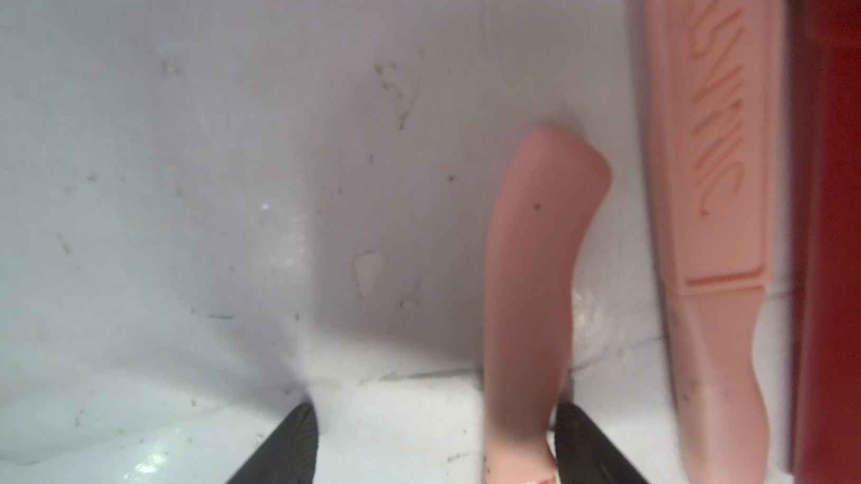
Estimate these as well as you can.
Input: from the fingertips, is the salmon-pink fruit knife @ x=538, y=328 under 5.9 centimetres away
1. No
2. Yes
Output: 2
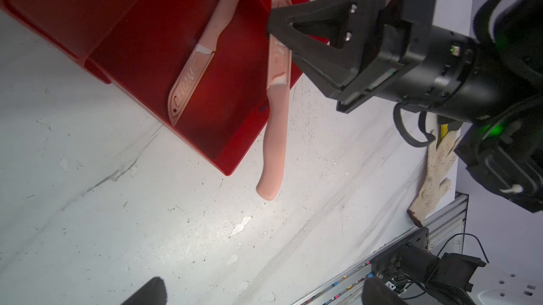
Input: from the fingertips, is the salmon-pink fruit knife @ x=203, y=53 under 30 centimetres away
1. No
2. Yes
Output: 2
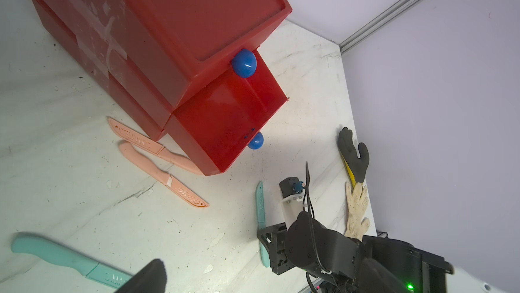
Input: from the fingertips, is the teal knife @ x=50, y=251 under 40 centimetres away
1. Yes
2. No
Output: 1
